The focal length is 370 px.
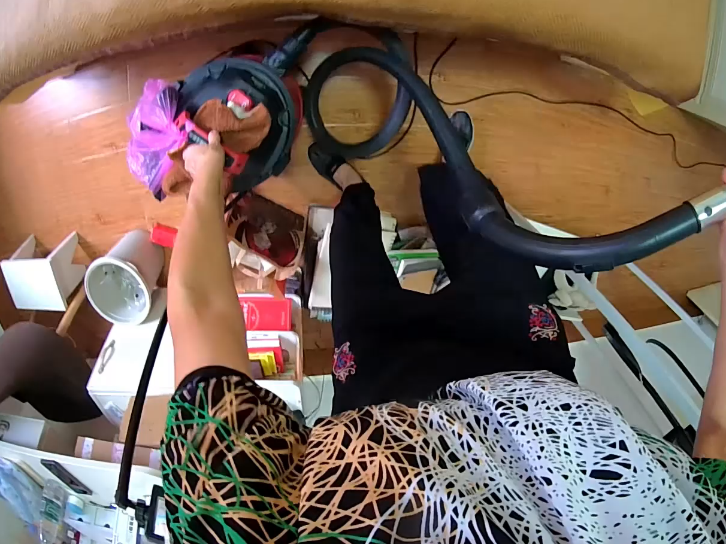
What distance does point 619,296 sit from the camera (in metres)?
1.563

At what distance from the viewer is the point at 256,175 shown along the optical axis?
0.784 meters

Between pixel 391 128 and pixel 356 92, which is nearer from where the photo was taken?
pixel 391 128

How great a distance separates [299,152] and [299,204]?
0.171 meters

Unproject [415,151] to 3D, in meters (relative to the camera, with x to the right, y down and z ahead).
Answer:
(0.159, -0.385, 1.118)

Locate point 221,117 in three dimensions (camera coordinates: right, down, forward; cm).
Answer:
(-25.0, -26.3, 55.9)

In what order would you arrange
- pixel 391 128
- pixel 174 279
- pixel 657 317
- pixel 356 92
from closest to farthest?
pixel 174 279 < pixel 391 128 < pixel 356 92 < pixel 657 317

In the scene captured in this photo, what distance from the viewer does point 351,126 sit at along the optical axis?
1047 millimetres

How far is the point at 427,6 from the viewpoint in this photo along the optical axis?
485mm

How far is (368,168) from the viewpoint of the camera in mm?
1186

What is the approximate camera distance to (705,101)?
90.8 cm

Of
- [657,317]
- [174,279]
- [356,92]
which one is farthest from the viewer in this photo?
[657,317]

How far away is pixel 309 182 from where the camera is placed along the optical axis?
1.215 meters

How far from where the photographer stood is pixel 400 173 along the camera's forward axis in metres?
1.199

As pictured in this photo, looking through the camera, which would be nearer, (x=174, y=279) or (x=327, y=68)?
(x=174, y=279)

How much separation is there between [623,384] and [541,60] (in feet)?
4.224

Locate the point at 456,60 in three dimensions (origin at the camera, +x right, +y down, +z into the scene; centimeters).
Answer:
(26.5, -66.3, 97.8)

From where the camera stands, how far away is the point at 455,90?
3.365 ft

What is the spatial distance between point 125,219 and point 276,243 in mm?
636

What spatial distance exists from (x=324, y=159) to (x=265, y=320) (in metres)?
0.526

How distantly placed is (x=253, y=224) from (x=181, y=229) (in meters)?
0.593

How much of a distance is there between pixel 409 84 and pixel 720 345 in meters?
0.666
